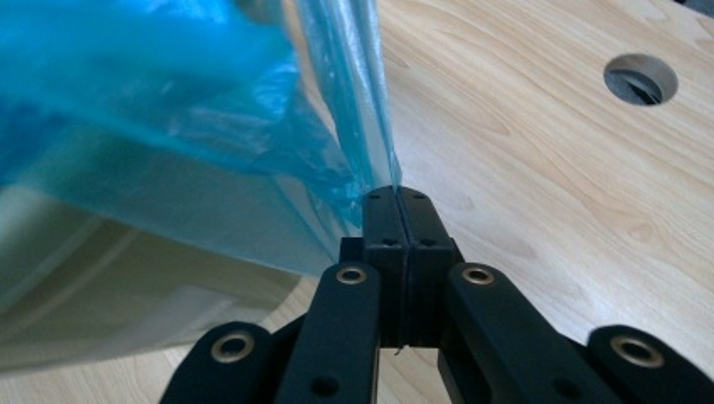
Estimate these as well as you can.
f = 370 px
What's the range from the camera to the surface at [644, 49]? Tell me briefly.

Somewhere near 284 millimetres.

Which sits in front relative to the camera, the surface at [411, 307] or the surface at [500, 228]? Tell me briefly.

Closer: the surface at [411, 307]

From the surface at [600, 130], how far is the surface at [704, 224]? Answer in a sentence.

My estimate is 85 millimetres.

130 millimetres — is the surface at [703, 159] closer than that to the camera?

No.

